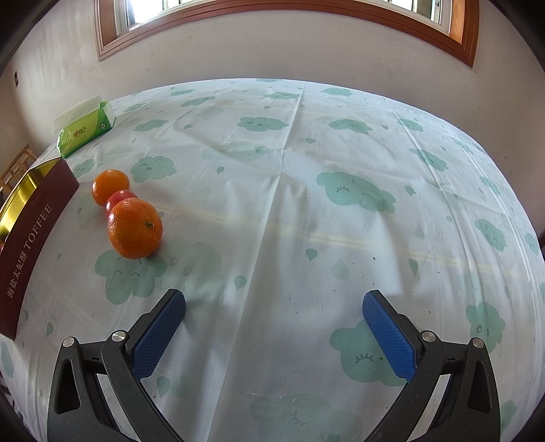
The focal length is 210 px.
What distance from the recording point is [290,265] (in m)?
0.13

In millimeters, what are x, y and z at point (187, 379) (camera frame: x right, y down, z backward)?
(-45, 79, -83)

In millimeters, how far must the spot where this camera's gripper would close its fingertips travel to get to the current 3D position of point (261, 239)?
32

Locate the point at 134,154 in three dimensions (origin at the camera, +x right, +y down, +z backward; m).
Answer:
(-0.175, -0.096, -0.210)

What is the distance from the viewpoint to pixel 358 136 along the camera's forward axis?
0.748 feet

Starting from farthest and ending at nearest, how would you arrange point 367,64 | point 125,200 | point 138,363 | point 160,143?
point 367,64 → point 160,143 → point 125,200 → point 138,363

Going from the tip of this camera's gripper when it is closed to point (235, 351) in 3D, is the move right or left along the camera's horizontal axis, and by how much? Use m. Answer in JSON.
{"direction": "left", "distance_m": 0.021}

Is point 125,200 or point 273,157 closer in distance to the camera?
point 125,200

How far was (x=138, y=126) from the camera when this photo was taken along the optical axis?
268mm

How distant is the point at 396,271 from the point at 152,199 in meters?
0.20

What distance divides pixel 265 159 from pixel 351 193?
0.281 feet

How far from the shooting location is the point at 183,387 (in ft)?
0.26

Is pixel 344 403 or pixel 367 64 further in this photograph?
pixel 367 64

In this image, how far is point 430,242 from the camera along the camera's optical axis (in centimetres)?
13.5

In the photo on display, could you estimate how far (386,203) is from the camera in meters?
0.16

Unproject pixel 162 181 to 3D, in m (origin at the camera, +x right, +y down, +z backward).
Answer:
(-0.104, -0.046, -0.174)

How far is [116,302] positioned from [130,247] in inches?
1.69

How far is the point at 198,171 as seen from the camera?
181 mm

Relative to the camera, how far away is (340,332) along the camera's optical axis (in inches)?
3.96

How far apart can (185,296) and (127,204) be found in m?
0.07

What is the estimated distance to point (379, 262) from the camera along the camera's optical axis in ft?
0.41

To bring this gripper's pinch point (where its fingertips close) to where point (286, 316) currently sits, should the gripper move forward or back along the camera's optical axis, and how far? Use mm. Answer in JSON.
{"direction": "back", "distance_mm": 22}

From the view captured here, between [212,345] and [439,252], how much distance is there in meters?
0.17

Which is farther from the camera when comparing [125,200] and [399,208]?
[399,208]

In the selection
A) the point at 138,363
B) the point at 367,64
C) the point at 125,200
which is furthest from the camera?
the point at 367,64

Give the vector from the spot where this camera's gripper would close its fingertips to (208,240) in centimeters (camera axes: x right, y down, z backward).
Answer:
(-4.5, -3.0, -0.7)

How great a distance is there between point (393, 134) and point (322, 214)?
20.9 cm
